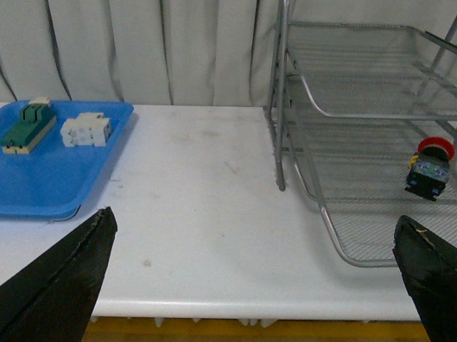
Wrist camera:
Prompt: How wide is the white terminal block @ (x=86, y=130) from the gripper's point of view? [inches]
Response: That'd be about 3.4 in.

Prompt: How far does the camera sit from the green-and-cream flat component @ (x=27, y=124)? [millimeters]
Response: Its depth is about 640 mm.

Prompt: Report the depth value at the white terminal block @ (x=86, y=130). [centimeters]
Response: I'd estimate 60.5 cm.

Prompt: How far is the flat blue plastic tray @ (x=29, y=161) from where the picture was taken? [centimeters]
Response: 56.9 cm from the camera.

